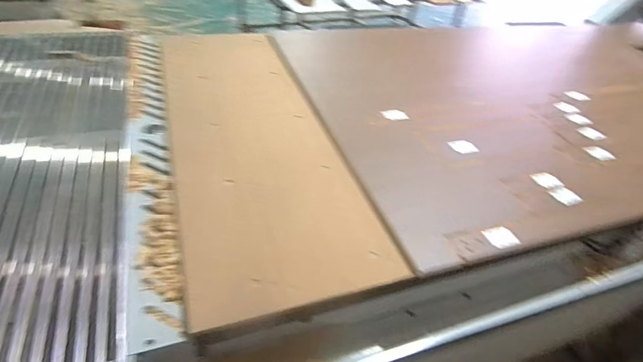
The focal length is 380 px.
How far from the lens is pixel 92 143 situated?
3.160 ft

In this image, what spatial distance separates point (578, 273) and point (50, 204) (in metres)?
1.28

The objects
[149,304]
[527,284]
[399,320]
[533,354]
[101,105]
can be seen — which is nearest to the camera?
[149,304]

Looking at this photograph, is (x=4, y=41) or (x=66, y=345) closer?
(x=66, y=345)

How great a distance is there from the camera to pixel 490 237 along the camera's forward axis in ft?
2.67

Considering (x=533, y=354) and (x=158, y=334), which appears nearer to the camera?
(x=158, y=334)

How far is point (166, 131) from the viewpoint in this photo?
3.373 ft

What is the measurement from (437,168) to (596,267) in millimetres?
494

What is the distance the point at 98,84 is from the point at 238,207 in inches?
27.85

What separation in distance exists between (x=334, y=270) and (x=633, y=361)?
167.1 cm

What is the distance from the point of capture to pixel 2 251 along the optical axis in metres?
0.71

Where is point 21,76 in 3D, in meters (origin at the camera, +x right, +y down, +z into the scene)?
(-0.908, -0.316, 1.149)

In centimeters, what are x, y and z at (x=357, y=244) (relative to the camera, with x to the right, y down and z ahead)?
(7.5, 13.4, 80.2)

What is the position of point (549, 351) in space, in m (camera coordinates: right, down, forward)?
(0.941, 0.703, 1.572)

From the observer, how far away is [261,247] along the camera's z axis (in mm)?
773

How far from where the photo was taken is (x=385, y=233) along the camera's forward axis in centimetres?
81.7

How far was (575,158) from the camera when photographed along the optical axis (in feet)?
3.62

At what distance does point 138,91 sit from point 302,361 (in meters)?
0.92

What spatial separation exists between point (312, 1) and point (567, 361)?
2514 mm

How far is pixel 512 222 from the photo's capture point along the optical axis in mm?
848

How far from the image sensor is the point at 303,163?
100.1 cm

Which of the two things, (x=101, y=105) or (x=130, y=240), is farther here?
(x=101, y=105)

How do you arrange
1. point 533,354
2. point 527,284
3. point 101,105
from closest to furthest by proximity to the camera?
point 527,284, point 101,105, point 533,354
